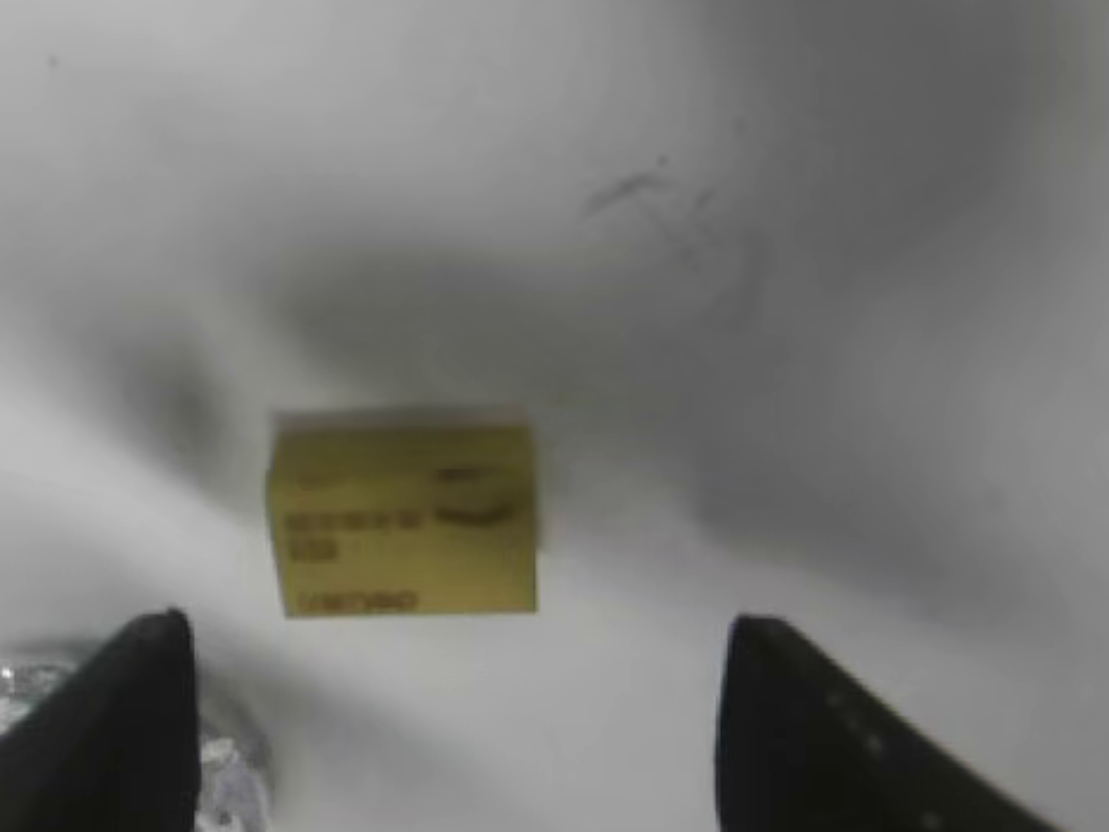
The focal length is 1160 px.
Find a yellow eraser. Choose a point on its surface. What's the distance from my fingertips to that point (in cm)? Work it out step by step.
Where the fingertips would meet: at (453, 731), depth ≈ 12.0 cm
Yellow eraser: at (406, 515), depth ≈ 14.0 cm
Ahead = object depth − fingertip depth = 14.0 − 12.0 = 2.0 cm
Right of the fingertips ≈ -0.5 cm
Down from the fingertips ≈ -2.0 cm
Total distance = √(ahead² + right² + down²) = √(2.0² + (-0.5)² + (-2.0)²) = 2.9 cm
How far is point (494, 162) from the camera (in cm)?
12.8
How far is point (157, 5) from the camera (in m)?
0.121
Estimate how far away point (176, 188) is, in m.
0.131
